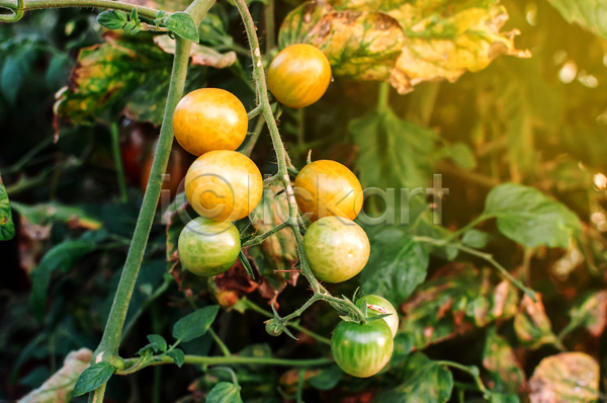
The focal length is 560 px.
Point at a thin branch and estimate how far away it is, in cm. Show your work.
Pixel: (224, 361)
Endpoints: (116, 372), (331, 359)
Apparent size = √((331 - 116)² + (372 - 359)²) = 215 px
Physical size ≈ 10.2 cm
Depth = focal length × physical size / apparent size = 560 × 10.2 / 215 = 26.6 cm
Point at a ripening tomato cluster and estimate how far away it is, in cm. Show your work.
Pixel: (313, 190)
Endpoints: (212, 90), (379, 370)
Apparent size = √((379 - 212)² + (370 - 90)²) = 326 px
Physical size ≈ 11.6 cm
Depth = focal length × physical size / apparent size = 560 × 11.6 / 326 = 19.9 cm
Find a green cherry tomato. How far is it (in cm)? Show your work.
Pixel: (336, 248)
Endpoints: (315, 222), (356, 273)
Apparent size = √((356 - 315)² + (273 - 222)²) = 65 px
Physical size ≈ 2.3 cm
Depth = focal length × physical size / apparent size = 560 × 2.3 / 65 = 19.8 cm
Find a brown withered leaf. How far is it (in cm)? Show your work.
Pixel: (454, 307)
Endpoints: (399, 331), (511, 285)
Apparent size = √((511 - 399)² + (331 - 285)²) = 121 px
Physical size ≈ 6.9 cm
Depth = focal length × physical size / apparent size = 560 × 6.9 / 121 = 31.9 cm
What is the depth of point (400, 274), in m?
0.287
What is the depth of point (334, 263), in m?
0.192
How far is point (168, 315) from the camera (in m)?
0.352
